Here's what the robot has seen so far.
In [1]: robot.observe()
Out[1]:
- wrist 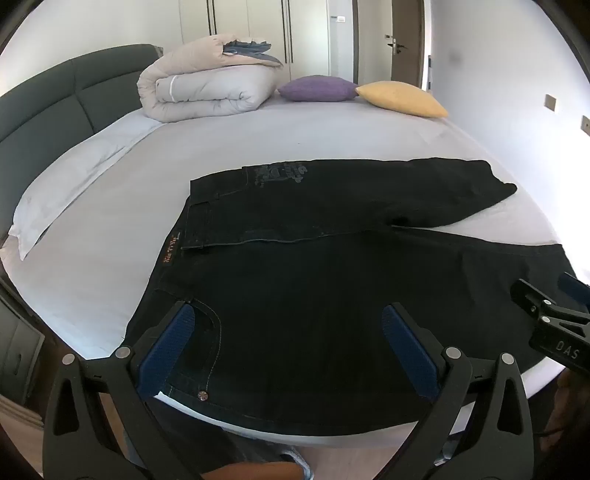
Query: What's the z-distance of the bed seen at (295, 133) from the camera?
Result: 0.709m from the camera.
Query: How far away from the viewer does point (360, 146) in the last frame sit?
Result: The depth is 0.611m.
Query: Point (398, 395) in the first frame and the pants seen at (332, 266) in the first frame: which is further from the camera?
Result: Looks like the pants seen at (332, 266) in the first frame.
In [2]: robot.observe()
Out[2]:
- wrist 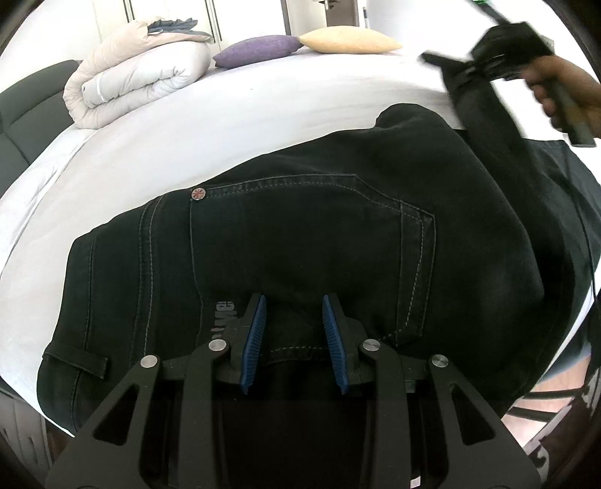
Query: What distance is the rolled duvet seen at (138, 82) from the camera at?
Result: Close to 0.641m.
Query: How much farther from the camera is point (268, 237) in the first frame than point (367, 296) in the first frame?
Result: 0.085m.
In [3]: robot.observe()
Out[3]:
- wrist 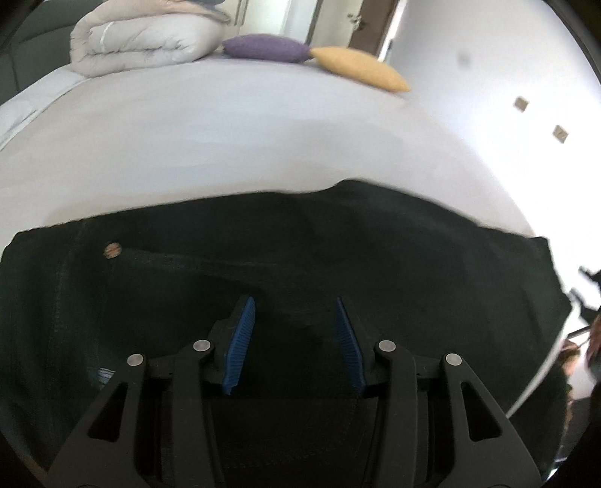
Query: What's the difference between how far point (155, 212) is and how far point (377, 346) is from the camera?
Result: Point (155, 212) is 0.101m farther back.
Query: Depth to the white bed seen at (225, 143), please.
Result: It's about 0.303m away.
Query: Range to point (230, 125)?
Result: Somewhere near 0.340m.
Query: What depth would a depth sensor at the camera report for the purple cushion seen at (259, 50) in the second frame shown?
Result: Estimated at 0.834m.
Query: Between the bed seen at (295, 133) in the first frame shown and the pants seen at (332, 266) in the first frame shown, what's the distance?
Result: Roughly 0.563m.
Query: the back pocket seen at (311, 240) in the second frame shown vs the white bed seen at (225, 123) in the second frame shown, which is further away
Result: That's the white bed.
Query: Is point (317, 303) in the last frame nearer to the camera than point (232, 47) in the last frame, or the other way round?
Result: Point (317, 303) in the last frame, it seems.
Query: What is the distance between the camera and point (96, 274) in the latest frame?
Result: Looks like 0.128m.
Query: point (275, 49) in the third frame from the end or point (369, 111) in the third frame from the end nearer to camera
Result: The nearer one is point (369, 111) in the third frame from the end.
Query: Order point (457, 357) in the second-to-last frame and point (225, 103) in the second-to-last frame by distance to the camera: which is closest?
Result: Point (457, 357) in the second-to-last frame is in front.
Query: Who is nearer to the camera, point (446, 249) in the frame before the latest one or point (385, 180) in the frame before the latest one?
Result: Point (446, 249) in the frame before the latest one is in front.
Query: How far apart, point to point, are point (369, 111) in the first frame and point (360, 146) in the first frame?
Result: About 0.471m apart.
